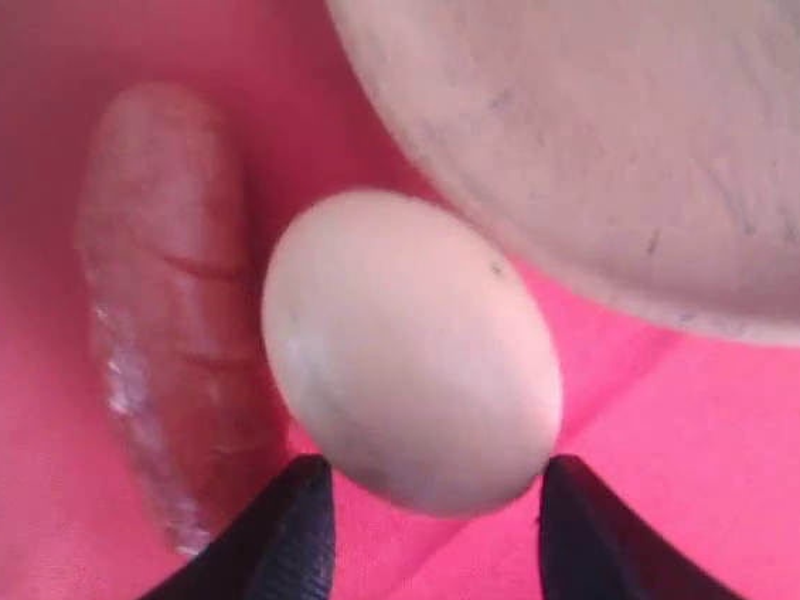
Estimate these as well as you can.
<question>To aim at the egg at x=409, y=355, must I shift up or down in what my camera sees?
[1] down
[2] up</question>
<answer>2</answer>
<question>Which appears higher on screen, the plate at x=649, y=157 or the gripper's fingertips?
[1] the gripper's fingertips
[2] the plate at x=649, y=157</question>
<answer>2</answer>
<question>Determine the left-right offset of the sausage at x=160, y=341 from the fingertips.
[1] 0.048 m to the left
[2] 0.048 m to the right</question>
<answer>1</answer>
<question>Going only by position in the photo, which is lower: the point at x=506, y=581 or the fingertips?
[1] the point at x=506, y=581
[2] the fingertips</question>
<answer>1</answer>
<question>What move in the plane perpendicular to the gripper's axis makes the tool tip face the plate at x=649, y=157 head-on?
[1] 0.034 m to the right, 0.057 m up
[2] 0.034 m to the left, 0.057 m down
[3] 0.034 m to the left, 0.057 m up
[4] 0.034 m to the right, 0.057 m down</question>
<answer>1</answer>
